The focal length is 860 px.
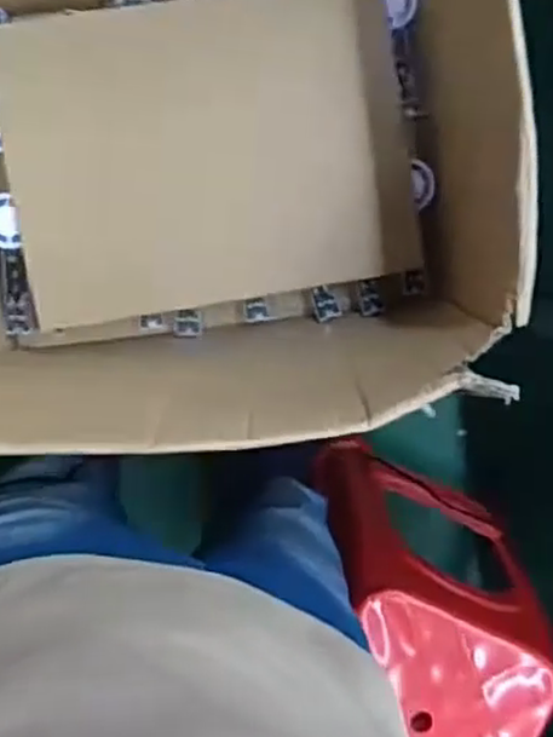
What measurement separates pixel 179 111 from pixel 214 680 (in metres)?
0.544

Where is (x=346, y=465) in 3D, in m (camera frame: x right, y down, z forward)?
(0.111, 0.138, 1.306)

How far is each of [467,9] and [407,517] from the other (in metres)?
1.099

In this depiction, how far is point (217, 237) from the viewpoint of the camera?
2.787 feet

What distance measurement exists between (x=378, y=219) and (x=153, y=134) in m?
0.257

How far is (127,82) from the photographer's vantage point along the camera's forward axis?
2.527 ft

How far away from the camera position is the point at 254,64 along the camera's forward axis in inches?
31.48

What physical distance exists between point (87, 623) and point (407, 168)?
609mm

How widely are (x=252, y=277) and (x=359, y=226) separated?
12.9 centimetres

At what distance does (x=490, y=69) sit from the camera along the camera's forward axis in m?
0.656

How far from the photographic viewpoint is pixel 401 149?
2.912 ft

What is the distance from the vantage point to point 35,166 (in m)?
0.844

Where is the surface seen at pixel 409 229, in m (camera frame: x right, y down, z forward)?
(0.146, -0.155, 0.908)

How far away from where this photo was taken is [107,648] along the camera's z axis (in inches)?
16.46

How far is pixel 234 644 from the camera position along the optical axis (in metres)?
0.463

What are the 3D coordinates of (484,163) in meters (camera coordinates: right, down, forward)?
(0.180, -0.178, 0.709)

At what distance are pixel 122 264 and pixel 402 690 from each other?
1.907ft

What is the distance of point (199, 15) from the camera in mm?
764
